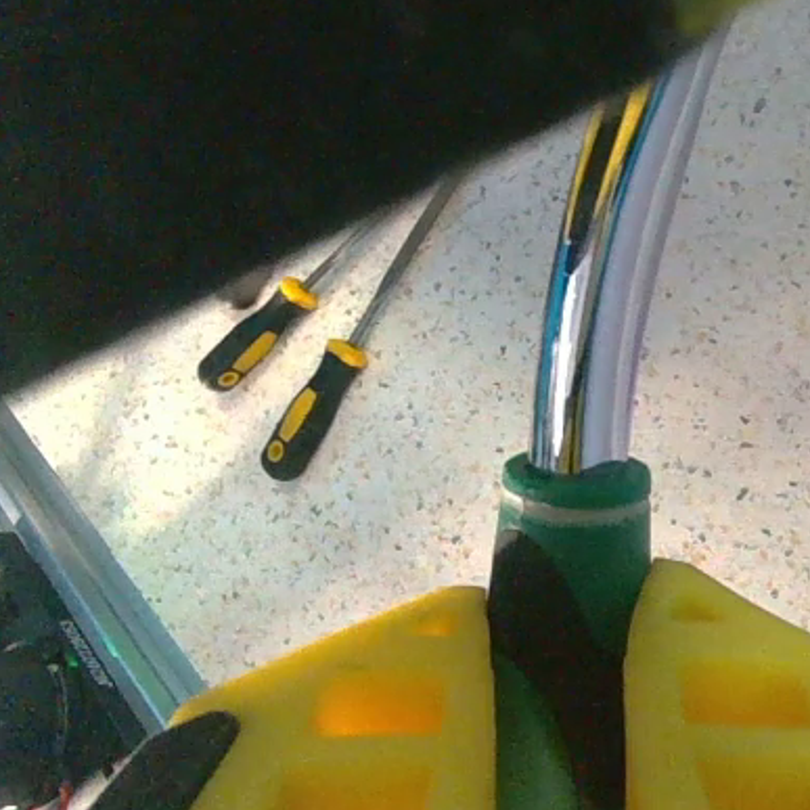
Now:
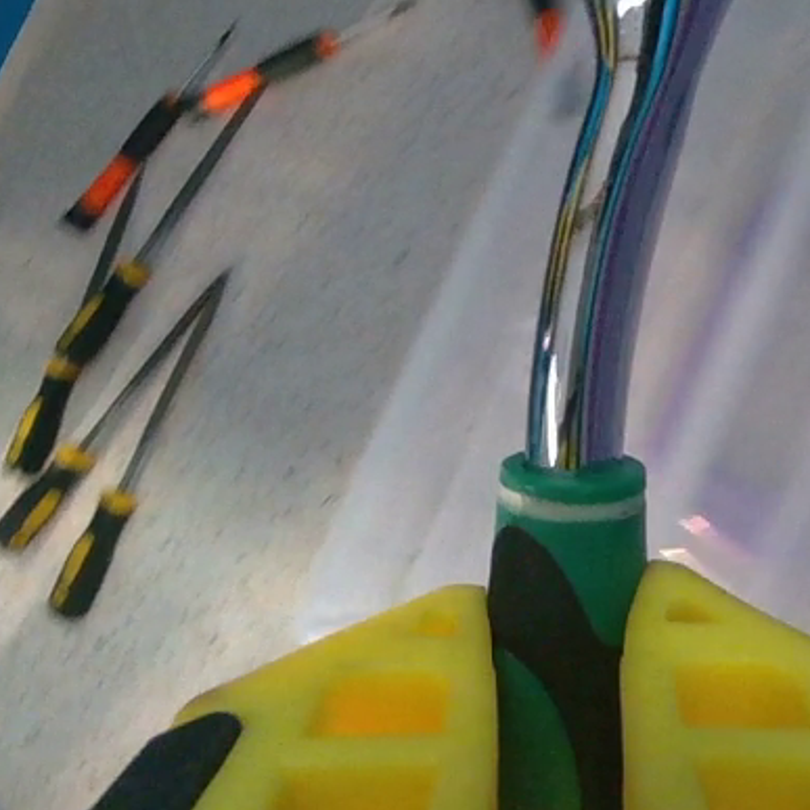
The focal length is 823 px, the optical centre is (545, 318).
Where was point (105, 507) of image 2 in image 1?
[335, 358]
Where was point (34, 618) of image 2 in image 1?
[240, 465]
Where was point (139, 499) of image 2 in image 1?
[370, 356]
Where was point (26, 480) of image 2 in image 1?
[240, 312]
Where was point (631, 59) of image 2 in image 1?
moved
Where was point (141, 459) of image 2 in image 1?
[376, 311]
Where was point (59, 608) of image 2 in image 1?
[274, 462]
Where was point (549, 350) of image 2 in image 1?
moved
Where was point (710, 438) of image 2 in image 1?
out of view
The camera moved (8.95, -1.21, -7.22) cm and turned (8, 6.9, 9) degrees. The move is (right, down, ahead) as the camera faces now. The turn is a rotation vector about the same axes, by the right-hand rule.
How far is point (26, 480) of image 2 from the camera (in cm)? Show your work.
Same point in image 1: (240, 312)
Lens distortion: small
With the camera's turn undone = (240, 312) rotated by (-8, -6.9, -9) degrees = (129, 490)
Shift in x = 129 - 26 = 103 px
Pixels from centre = 129 - 545 = -416 px
Depth = (focal length × move right - pixels from centre × move ahead) / shift = (823 × 8.95 - (-416) × (-7.22)) / 103 = (7365.85 - 3003.52) / 103 = 4362.33 / 103 = 42.4 cm
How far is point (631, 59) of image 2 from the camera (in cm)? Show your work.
Same point in image 1: it moved, so can't triangulate
Estimated depth ≈ 7.6 cm
